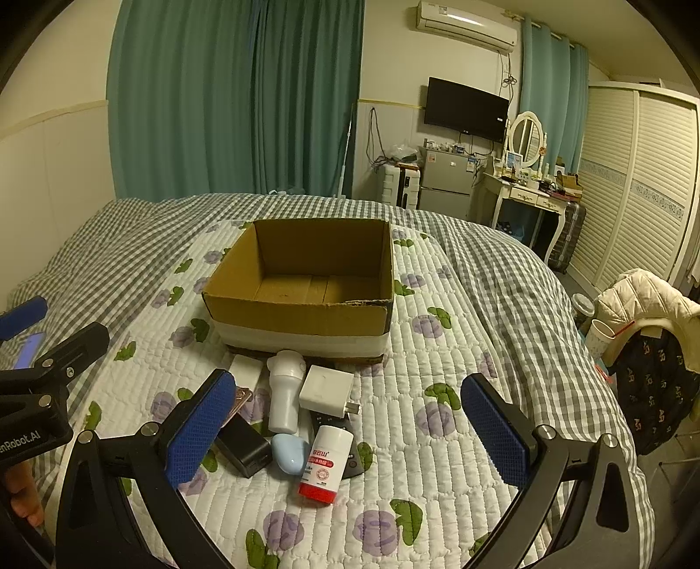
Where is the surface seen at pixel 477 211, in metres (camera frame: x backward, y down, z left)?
(-2.129, -0.733, -1.133)

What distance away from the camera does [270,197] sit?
74.8 centimetres

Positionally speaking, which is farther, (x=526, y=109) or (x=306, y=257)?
(x=526, y=109)

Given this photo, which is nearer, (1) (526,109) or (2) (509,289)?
(2) (509,289)

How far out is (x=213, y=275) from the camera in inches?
12.06

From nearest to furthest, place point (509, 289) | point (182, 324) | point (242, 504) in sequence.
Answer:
point (242, 504)
point (182, 324)
point (509, 289)

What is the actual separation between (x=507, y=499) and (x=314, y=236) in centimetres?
45.1

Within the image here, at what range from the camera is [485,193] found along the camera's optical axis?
199.8cm

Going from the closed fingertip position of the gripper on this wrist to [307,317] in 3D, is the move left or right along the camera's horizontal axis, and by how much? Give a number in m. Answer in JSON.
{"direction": "left", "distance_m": 0.046}

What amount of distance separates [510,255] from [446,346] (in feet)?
0.94

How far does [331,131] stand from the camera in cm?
207.4

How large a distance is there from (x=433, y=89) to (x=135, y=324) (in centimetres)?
240.9

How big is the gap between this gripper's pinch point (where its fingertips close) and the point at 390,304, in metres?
0.15

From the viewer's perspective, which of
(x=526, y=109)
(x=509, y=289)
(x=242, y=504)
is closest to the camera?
(x=242, y=504)

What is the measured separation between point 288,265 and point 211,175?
156.4 centimetres

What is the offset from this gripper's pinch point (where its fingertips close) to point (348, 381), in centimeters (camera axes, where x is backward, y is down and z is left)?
(-16.1, 6.1, 0.3)

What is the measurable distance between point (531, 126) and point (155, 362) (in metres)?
2.84

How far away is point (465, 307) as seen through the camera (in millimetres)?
406

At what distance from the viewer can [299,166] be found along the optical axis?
2246 millimetres

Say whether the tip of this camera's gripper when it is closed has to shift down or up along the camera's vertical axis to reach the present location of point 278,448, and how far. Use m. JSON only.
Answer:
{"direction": "down", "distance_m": 0.120}

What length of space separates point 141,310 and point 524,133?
2.78m

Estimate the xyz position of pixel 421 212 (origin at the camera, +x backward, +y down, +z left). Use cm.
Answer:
(-73.1, -23.3, -20.5)

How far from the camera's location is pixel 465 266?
49.1 centimetres

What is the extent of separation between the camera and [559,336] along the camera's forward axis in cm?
30.4

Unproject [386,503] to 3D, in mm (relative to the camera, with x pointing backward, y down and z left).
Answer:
(-198, 199, -34)

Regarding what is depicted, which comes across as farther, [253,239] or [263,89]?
[263,89]

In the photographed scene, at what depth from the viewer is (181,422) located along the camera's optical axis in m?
0.06
